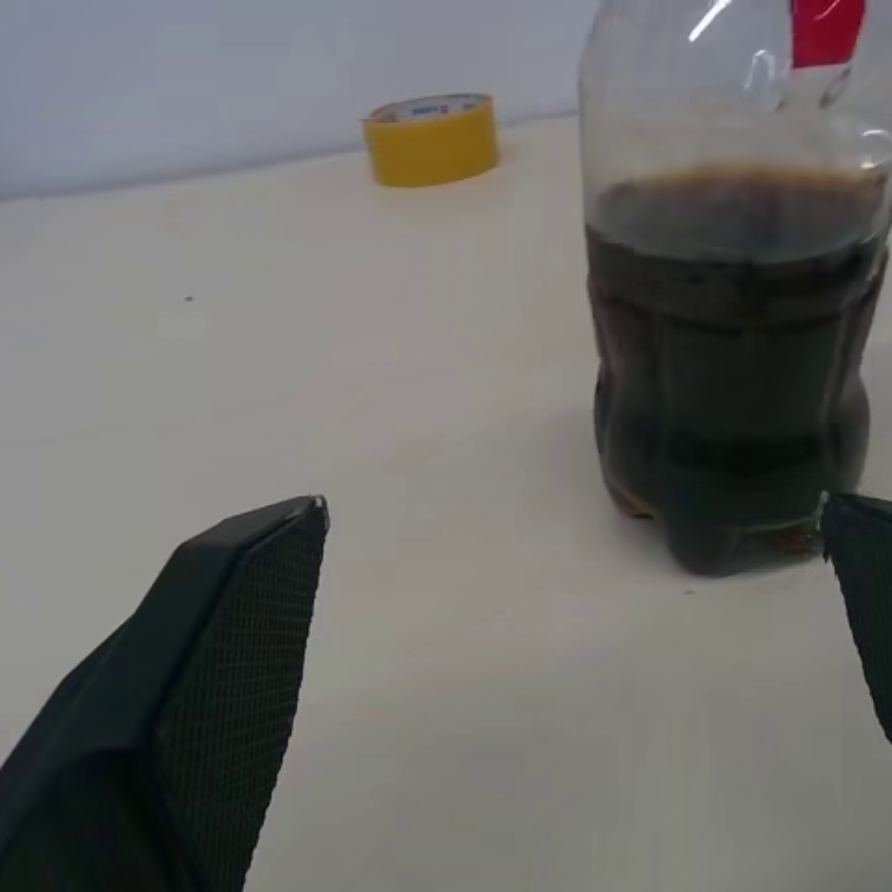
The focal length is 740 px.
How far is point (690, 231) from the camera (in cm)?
13.7
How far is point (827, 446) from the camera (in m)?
0.161
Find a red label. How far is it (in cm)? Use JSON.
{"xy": [826, 26], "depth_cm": 11.8}
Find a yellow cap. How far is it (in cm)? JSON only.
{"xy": [433, 140], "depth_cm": 44.0}
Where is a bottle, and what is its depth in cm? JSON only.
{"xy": [727, 209], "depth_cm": 13.4}
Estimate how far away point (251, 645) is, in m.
0.074
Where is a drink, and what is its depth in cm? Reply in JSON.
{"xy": [734, 277], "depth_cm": 13.6}
